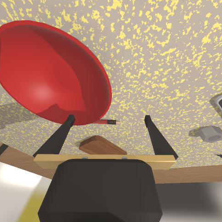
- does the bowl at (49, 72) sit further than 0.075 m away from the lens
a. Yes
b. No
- a
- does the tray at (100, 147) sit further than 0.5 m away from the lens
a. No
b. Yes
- a
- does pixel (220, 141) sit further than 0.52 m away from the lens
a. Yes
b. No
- b
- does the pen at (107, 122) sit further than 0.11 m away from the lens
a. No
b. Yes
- b
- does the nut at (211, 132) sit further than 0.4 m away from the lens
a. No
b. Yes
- a
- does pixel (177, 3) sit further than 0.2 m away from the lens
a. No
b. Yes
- a
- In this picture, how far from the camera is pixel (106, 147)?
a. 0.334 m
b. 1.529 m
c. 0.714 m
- a
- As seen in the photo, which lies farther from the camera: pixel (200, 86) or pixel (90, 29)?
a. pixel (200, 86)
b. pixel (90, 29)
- a
